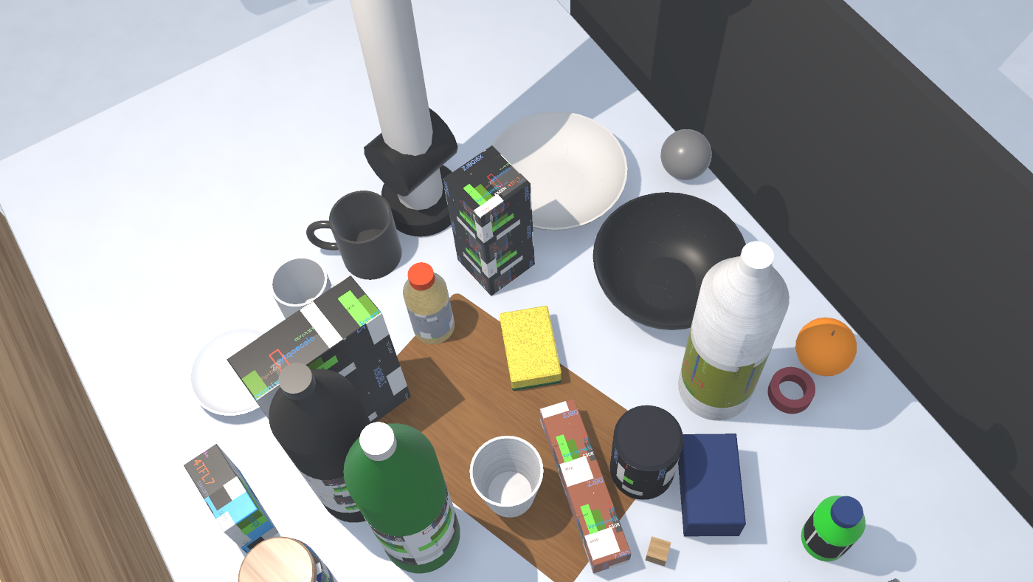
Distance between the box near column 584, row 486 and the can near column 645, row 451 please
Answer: 9.8 cm.
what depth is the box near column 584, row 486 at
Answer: 113.8 cm.
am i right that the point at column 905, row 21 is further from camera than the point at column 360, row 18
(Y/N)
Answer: Y.
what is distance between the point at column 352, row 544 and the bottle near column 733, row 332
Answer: 49.1 cm.
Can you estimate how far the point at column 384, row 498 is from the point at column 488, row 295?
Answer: 42.8 cm.
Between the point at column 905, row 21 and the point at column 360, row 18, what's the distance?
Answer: 179.1 cm.
